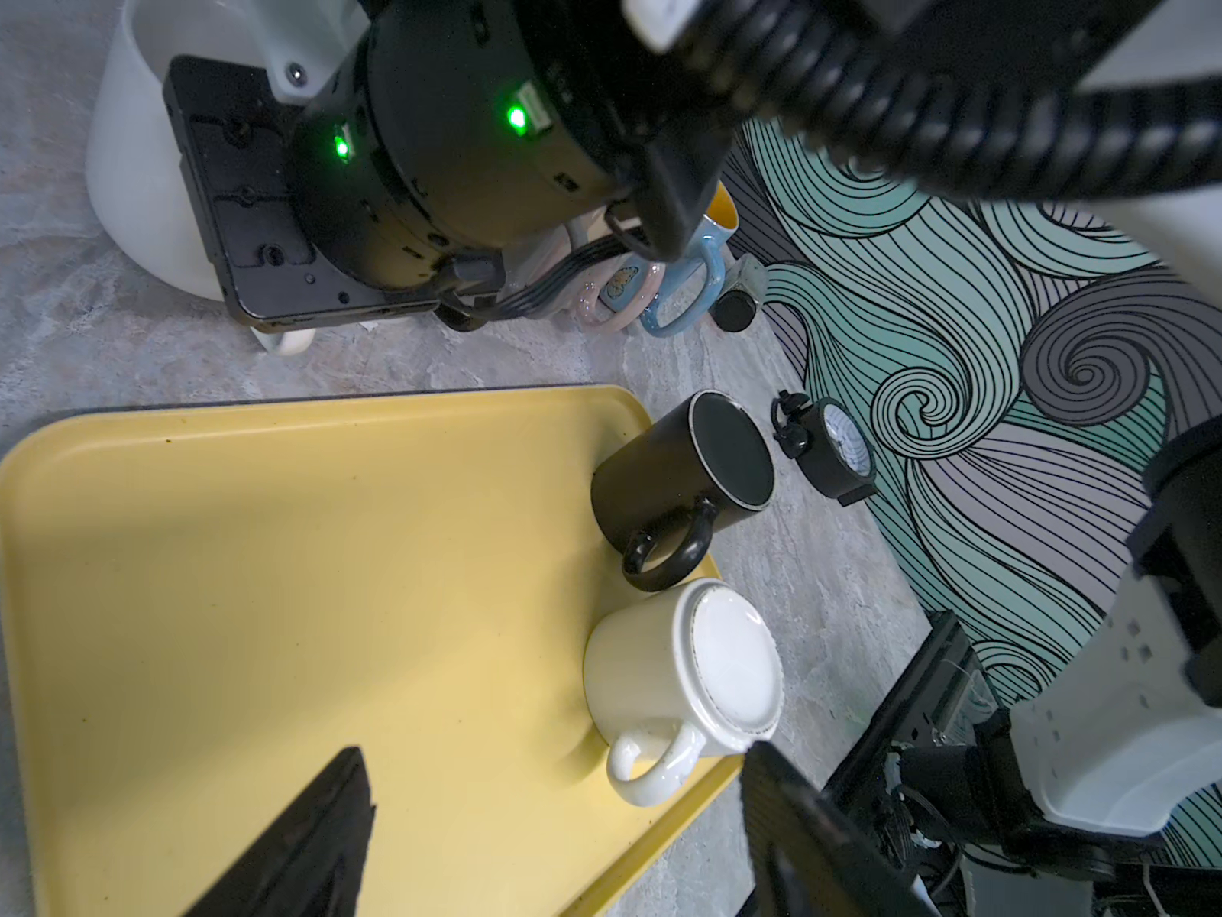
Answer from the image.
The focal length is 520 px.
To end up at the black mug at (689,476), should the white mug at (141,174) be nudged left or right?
Right.
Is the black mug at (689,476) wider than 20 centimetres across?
No.
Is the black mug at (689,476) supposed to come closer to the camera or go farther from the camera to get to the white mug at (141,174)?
Closer.
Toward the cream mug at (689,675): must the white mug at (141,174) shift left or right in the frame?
Right.
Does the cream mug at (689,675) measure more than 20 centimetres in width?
No.
